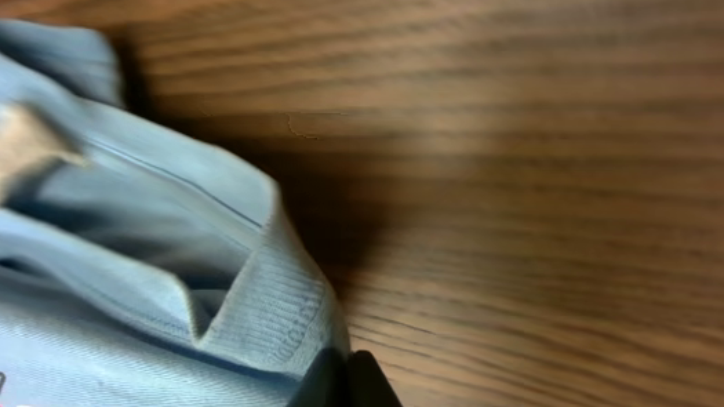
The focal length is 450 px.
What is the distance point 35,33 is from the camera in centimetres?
16.8

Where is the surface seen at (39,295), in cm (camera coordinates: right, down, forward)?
(-11.4, 3.3, 15.2)

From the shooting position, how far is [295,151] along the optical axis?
0.597 ft

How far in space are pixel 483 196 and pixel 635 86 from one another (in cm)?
5.8

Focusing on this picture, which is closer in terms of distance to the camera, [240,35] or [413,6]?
[413,6]

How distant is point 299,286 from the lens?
0.128 metres

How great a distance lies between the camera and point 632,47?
140mm

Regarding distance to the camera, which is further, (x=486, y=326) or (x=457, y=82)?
(x=486, y=326)

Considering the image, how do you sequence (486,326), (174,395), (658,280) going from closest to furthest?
(174,395)
(658,280)
(486,326)

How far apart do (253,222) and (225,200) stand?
1.4 cm

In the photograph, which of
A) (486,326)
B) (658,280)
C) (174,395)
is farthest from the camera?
(486,326)

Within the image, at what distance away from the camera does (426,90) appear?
161mm

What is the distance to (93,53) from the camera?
171 millimetres

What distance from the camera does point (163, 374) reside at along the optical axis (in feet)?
0.450

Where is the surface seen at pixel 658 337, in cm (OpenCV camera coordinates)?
(10.7, 4.8, 16.4)

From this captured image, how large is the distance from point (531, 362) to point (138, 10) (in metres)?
0.216

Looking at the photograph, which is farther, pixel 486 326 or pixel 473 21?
pixel 486 326

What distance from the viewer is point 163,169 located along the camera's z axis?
16.9 cm

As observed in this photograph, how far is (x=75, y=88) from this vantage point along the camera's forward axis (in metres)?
0.170

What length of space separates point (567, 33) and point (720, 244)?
0.085 metres

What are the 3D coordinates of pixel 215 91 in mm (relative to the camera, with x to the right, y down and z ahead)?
(-61, -46, 184)

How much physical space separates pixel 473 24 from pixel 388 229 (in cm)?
8.1
